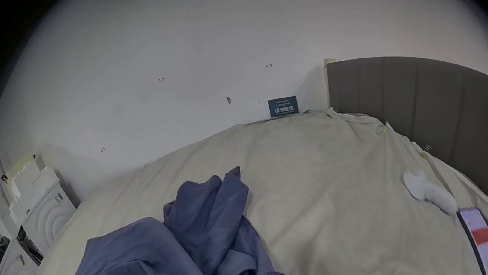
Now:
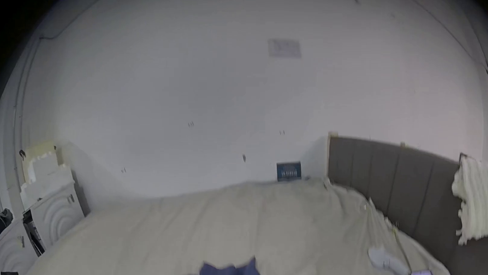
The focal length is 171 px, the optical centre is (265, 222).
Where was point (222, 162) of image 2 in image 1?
[205, 109]
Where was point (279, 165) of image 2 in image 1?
[271, 102]
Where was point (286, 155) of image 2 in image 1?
[277, 91]
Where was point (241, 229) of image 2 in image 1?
[227, 169]
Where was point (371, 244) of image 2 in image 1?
[404, 170]
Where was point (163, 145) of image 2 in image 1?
[138, 108]
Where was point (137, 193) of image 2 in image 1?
[122, 167]
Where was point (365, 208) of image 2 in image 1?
[384, 131]
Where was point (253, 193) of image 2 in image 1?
[244, 133]
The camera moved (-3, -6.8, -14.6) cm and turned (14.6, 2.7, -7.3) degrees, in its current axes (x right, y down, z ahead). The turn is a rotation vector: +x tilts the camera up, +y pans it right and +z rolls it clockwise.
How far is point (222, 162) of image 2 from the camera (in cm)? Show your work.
In image 1: (205, 109)
Lens distortion: too large to triangulate
Estimated depth ≈ 111.3 cm
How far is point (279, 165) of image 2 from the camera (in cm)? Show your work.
In image 1: (271, 102)
Lens distortion: too large to triangulate
Estimated depth ≈ 117.0 cm
